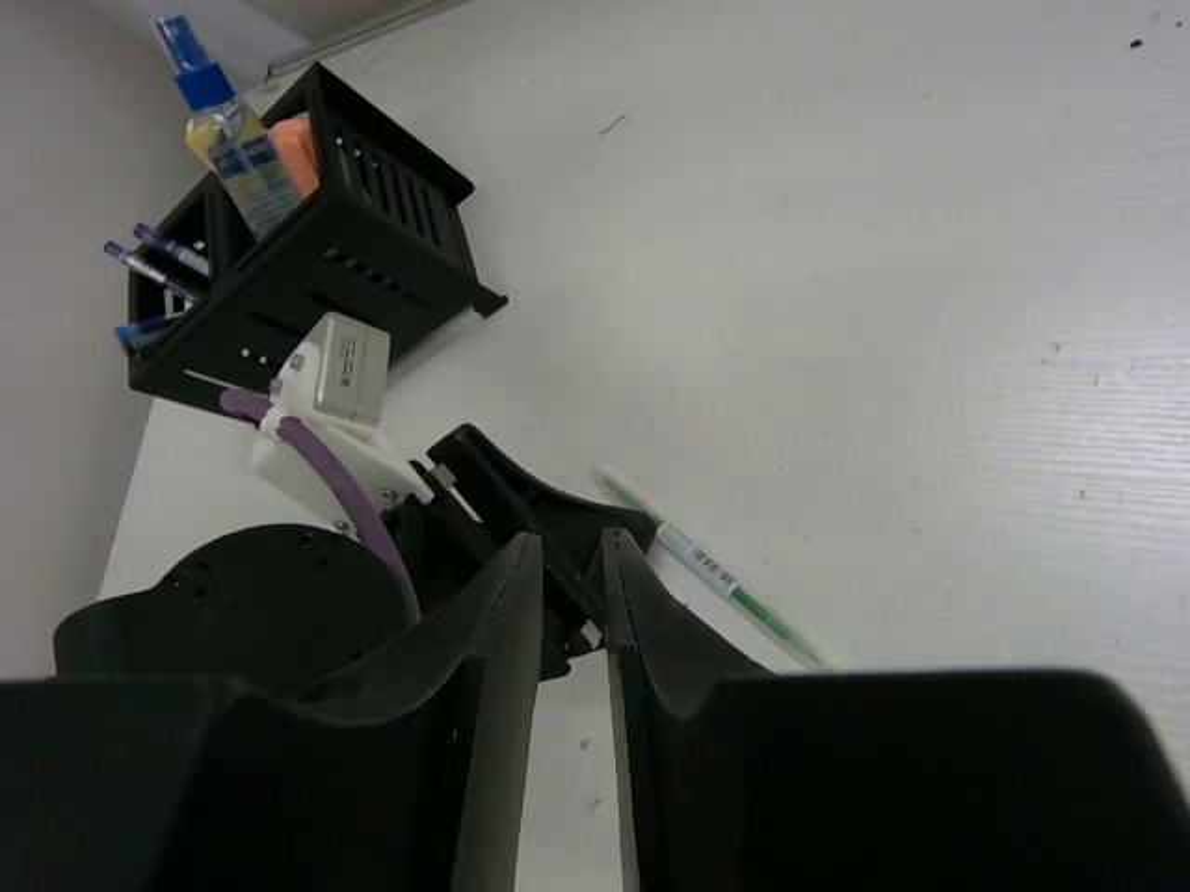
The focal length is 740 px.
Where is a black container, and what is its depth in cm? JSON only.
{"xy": [374, 249], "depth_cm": 38.8}
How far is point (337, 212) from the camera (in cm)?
36.1
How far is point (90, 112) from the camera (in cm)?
69.7
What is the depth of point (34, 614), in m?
0.65
